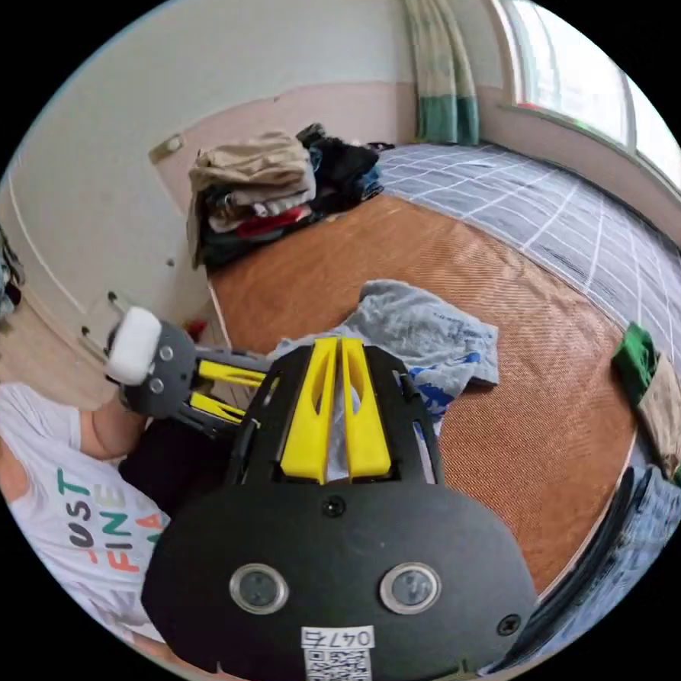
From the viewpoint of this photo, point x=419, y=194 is 66.8 cm away.
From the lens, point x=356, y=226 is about 62.2 cm away.
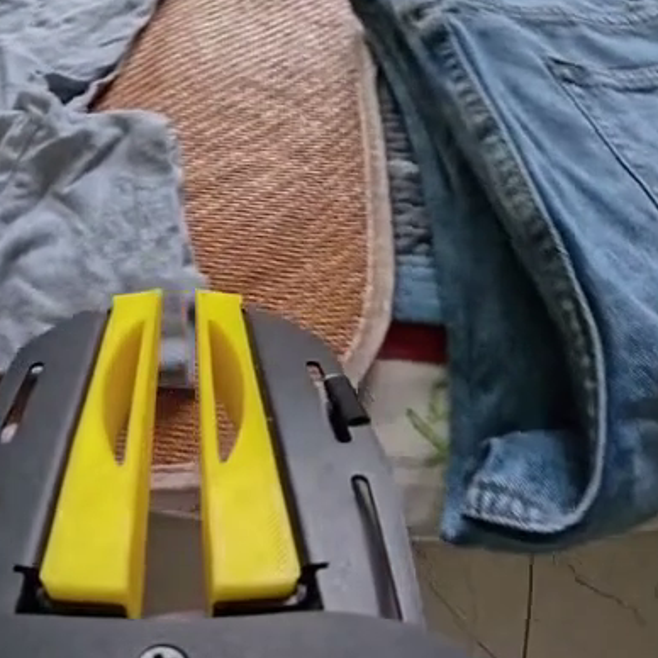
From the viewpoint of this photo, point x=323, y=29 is 37.8 cm away.
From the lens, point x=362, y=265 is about 26.7 cm away.
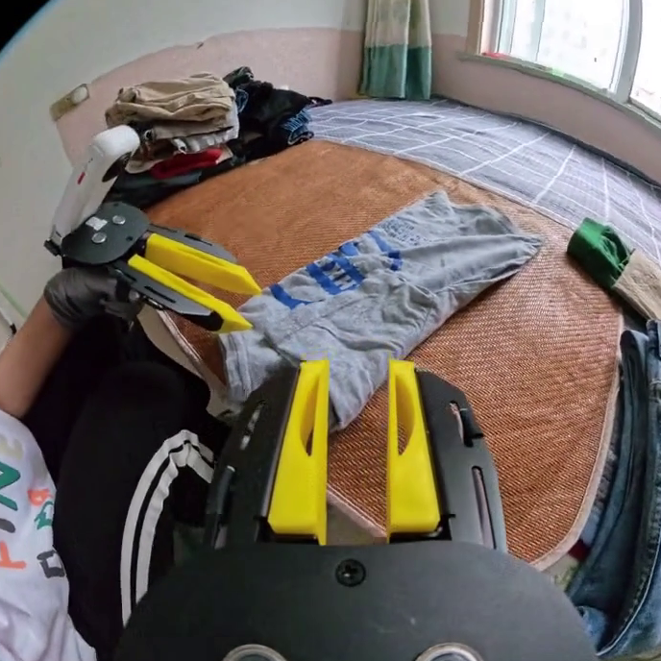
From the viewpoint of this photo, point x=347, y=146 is 79.3 cm away.
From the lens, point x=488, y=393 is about 26.3 cm away.
